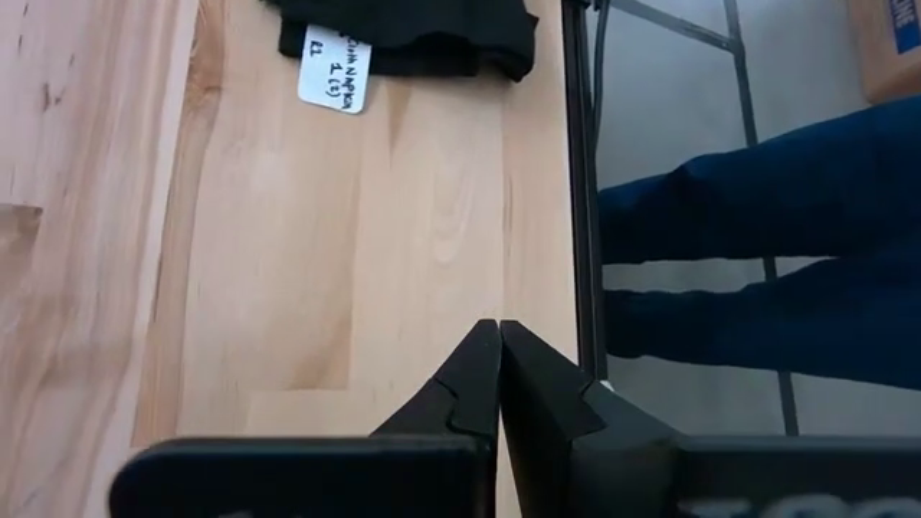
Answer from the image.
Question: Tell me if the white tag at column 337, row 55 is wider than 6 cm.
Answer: no

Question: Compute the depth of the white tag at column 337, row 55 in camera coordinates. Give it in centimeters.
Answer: 25.5

